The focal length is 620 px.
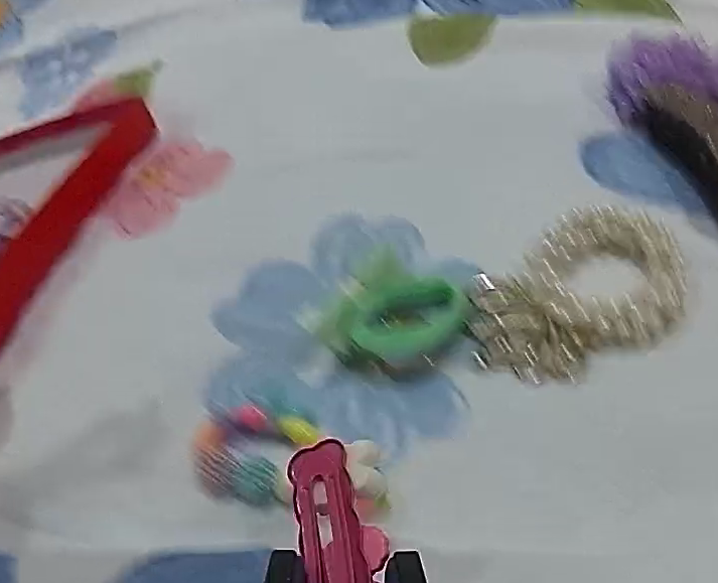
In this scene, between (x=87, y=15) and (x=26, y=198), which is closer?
(x=26, y=198)

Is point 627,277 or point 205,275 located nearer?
point 627,277

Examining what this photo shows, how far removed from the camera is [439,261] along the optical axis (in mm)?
237

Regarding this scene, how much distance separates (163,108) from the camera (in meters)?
0.38

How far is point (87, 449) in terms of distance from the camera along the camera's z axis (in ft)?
0.69

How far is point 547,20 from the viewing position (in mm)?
355

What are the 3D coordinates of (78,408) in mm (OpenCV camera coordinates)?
(-112, 43, 225)

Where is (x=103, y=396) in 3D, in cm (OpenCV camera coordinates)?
(-10.1, 3.9, 22.7)

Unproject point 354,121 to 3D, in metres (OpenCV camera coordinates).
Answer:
(-0.002, -0.089, 0.314)

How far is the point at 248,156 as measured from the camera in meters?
0.32

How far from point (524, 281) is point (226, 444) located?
0.392 feet

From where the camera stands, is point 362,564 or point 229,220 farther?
point 229,220

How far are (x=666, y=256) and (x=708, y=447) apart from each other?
7.5 centimetres

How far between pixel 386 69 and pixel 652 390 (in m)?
0.24

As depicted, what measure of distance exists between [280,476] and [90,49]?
1.483ft

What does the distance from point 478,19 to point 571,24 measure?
0.190 feet

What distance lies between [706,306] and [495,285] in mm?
78

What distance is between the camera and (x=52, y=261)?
11.49 inches

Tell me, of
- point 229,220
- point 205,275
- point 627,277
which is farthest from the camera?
point 229,220

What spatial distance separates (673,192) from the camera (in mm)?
239

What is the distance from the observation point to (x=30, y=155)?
407 mm

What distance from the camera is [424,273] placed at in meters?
0.23

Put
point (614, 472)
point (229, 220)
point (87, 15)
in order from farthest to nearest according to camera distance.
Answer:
point (87, 15)
point (229, 220)
point (614, 472)
